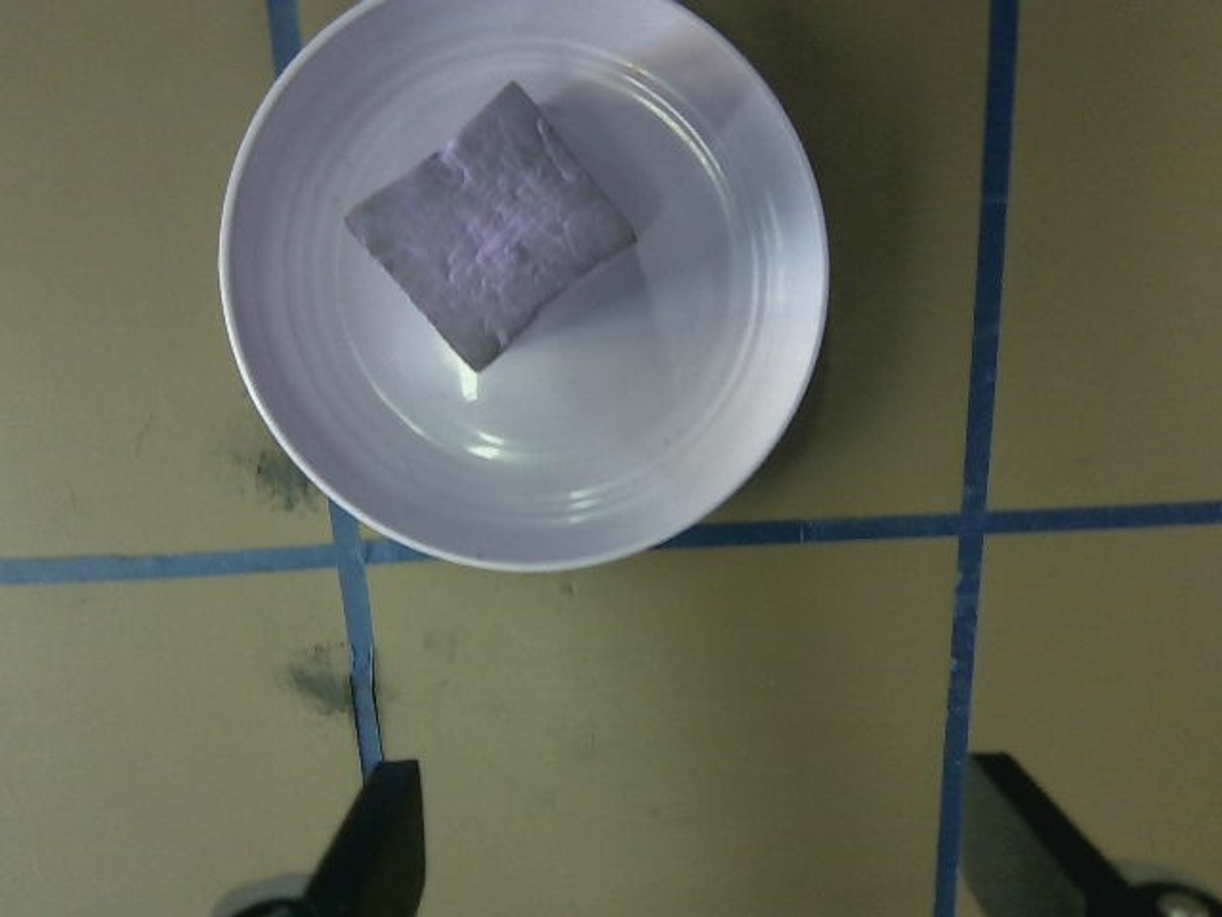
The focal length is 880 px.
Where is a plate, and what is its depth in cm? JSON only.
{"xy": [652, 386], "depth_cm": 32.1}
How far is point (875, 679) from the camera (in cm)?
35.5
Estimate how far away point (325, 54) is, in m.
0.270
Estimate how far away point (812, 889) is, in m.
0.379
